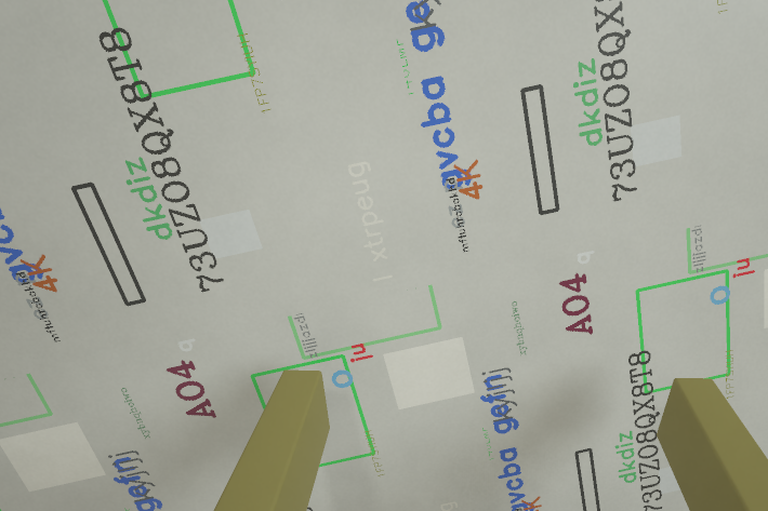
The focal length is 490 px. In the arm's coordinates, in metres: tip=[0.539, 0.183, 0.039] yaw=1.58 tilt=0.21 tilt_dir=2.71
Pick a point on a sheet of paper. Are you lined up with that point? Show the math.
Sheet of paper: at (446, 242)
Where the gripper would land: (484, 367)
Error right in the image ~ -0.010 m
Error up in the image ~ 0.032 m
Image right, in the arm's axes = (cos(yaw), sin(yaw)) = (cos(1.58), sin(1.58)) = (-0.009, 1.000)
Image up, in the arm's axes = (-sin(yaw), cos(yaw)) = (-1.000, -0.009)
Move = error right * image right + error up * image up = -0.010 * (-0.009, 1.000) + 0.032 * (-1.000, -0.009) = (-0.032, -0.010) m
New position = tip + move = (0.539, 0.183) + (-0.032, -0.010) = (0.507, 0.173) m
Length of the move = sqrt((-0.032)**2 + (-0.010)**2) = 0.034 m
Lined up (within 0.02 m)? 0.034 >= 0.02, so no
